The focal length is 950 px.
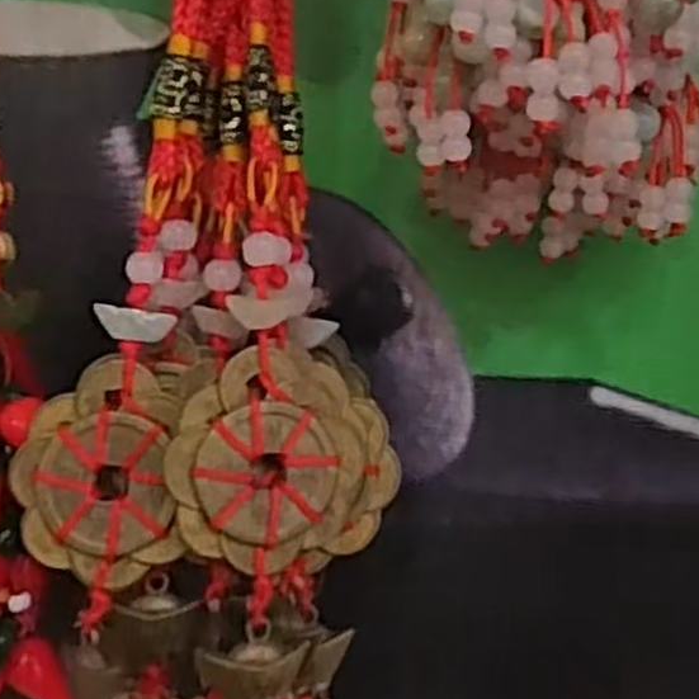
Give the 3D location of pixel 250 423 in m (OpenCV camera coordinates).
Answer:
(-0.017, 0.012, 0.169)

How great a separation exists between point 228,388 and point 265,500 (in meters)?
0.020

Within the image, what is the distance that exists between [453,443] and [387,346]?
0.029m

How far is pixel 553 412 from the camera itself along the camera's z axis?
0.231 m

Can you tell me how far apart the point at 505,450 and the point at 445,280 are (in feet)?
0.146

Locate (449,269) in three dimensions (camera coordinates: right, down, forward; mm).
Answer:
(25, -20, 232)

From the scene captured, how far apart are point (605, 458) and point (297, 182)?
0.103 meters

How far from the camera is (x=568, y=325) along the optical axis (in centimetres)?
22.8

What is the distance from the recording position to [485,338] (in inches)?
9.17

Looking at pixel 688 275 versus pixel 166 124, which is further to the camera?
pixel 688 275

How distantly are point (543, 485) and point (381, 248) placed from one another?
71 millimetres

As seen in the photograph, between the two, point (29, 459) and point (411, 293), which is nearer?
point (29, 459)

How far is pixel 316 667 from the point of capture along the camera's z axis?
7.45 inches

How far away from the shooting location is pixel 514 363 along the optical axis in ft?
0.762

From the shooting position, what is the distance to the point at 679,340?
0.222 m

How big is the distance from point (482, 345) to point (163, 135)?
9.7 cm

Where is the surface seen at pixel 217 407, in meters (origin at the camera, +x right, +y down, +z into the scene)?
(-0.022, 0.010, 0.169)

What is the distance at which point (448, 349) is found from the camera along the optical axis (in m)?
0.235

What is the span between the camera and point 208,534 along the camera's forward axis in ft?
0.552

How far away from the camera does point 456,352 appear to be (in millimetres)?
234

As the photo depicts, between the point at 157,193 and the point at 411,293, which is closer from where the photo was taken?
the point at 157,193
